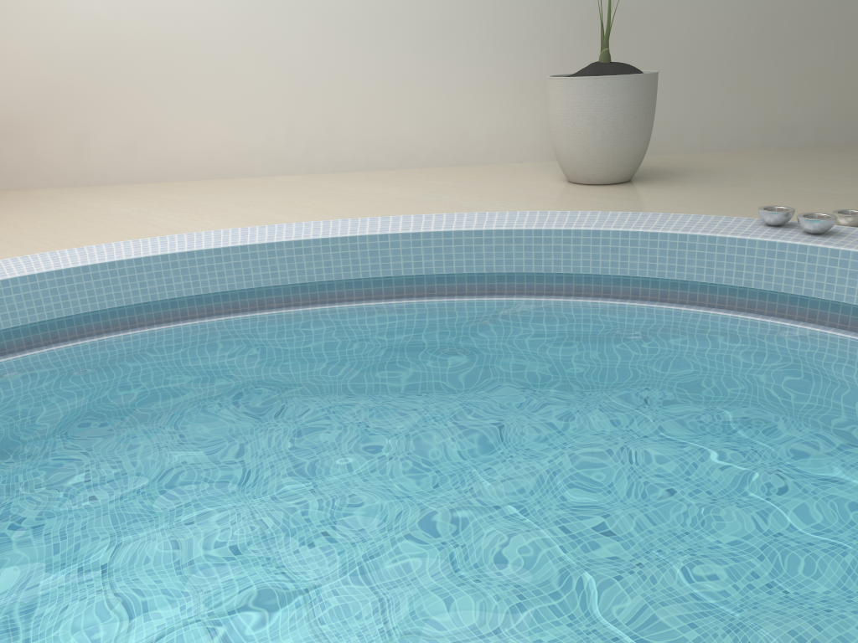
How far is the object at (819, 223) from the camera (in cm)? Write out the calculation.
Edge pixels: (798, 222), (835, 222)
Actual span ≈ 14.8 cm
Apparent span = 835 - 798 = 37 px
Focal length ≈ 740 px
Distance = focal length · actual span / apparent span = 740 · 14.8 / 37 = 296.0 cm
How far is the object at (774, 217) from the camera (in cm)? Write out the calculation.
Edge pixels: (758, 211), (794, 212)
Actual span ≈ 14.9 cm
Apparent span = √((794 - 758)² + (212 - 211)²) = 36 px
Distance = focal length · actual span / apparent span = 740 · 14.9 / 36 = 306.3 cm
